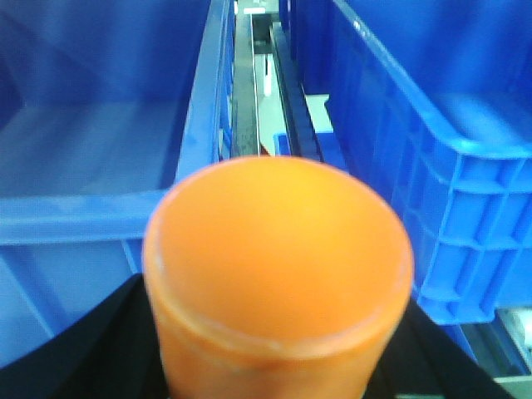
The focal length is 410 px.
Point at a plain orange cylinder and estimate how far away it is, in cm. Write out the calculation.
Pixel: (279, 250)
Edge pixels: (144, 277), (412, 277)
Size in the image = 412 - 144 = 268 px
True size: about 4.7 cm
Depth = focal length * true size / size in the image = 410 * 4.7 / 268 = 7.2 cm
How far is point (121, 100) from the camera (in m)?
0.622
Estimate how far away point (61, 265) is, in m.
0.214
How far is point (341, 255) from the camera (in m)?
0.074
